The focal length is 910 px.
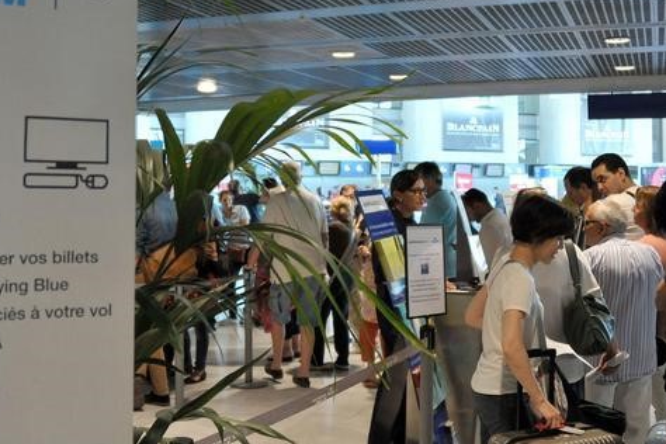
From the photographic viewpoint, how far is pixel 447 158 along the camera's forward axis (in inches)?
451

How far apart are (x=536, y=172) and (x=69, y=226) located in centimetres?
1036

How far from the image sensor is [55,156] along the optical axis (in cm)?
139

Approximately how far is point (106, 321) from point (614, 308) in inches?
117

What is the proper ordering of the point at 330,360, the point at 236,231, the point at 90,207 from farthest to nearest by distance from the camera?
the point at 330,360, the point at 236,231, the point at 90,207

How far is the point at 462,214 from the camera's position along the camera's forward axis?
6750mm

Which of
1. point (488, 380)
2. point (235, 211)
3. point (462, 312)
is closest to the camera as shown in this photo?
point (488, 380)

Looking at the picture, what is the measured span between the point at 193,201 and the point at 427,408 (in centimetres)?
241

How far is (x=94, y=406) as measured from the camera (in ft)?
4.74

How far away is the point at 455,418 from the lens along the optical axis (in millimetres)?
4453

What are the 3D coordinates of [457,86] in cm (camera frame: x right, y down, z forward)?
(149, -163, 1095)

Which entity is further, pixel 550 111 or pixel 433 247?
pixel 550 111

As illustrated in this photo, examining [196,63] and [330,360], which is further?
[330,360]

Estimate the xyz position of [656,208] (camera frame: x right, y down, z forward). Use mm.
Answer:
(1042, -45, 2994)

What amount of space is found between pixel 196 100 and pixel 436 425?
338 inches

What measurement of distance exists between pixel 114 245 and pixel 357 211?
21.5 ft

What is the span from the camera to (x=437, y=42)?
7.82 m

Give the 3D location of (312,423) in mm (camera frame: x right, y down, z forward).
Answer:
(-130, 1253, 5755)

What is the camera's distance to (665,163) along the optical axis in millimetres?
10408

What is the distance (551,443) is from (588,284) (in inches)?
35.2

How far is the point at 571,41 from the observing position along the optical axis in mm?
7826

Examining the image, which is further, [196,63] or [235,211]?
[235,211]

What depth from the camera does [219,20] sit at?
22.5ft
